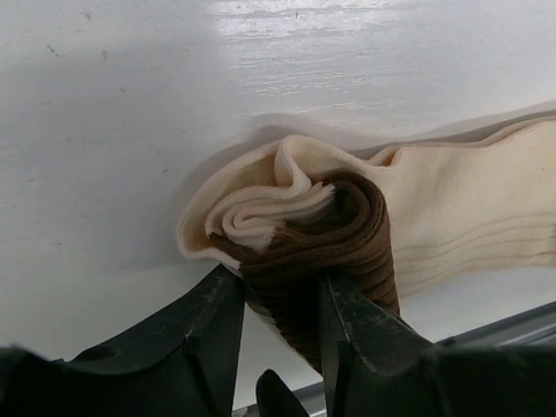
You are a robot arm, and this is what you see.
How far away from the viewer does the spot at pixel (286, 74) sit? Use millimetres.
120
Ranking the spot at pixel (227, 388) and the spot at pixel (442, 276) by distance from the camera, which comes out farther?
spot at pixel (442, 276)
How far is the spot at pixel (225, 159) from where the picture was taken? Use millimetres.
131
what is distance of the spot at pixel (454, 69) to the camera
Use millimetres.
138
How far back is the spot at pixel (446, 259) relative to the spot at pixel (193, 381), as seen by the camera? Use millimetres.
116
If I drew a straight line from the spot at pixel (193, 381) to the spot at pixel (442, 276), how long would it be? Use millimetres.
152
